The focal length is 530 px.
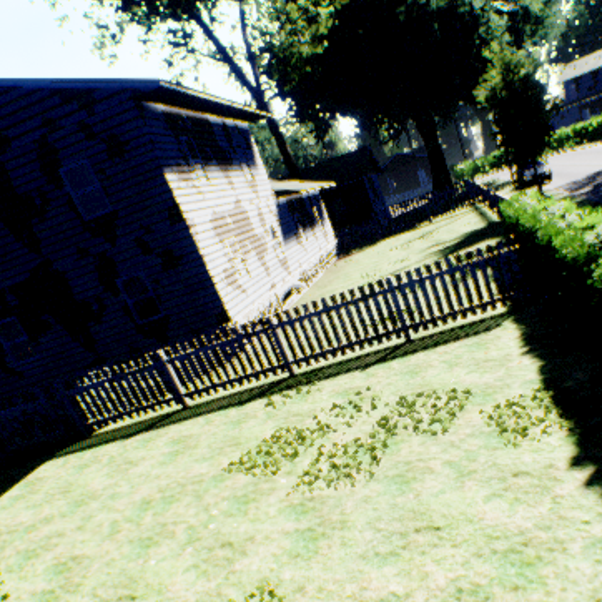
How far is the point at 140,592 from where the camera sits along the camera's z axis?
6.78m

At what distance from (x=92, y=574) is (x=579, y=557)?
22.1ft

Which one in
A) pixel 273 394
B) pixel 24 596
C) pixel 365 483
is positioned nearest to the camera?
pixel 365 483

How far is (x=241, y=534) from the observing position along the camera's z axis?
7.15 metres

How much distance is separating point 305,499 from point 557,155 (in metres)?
61.4

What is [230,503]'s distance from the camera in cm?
821

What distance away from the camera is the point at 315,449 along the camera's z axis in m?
8.86

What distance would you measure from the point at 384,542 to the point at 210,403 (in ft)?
29.8

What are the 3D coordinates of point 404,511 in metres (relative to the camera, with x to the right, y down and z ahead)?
(1.26, 2.57, 6.10)

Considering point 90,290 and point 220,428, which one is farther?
point 90,290

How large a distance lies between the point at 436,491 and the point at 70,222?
15.9 metres

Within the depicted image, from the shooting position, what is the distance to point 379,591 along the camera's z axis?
16.3 ft

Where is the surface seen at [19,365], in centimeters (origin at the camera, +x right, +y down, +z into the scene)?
(-965, 245, 2050)

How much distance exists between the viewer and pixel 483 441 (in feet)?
22.7

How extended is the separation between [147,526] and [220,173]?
15474mm

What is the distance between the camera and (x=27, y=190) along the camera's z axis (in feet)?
61.6

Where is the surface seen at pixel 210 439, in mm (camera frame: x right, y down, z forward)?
(-1857, 2986, 11414)

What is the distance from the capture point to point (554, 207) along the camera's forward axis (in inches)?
502

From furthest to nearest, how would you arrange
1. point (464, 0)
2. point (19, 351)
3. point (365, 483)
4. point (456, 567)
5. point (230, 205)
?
point (464, 0) → point (19, 351) → point (230, 205) → point (365, 483) → point (456, 567)

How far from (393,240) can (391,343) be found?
23.3 meters

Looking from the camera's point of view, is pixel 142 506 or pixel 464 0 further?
pixel 464 0

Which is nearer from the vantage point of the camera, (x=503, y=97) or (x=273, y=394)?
(x=273, y=394)

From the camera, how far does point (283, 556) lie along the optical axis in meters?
6.25
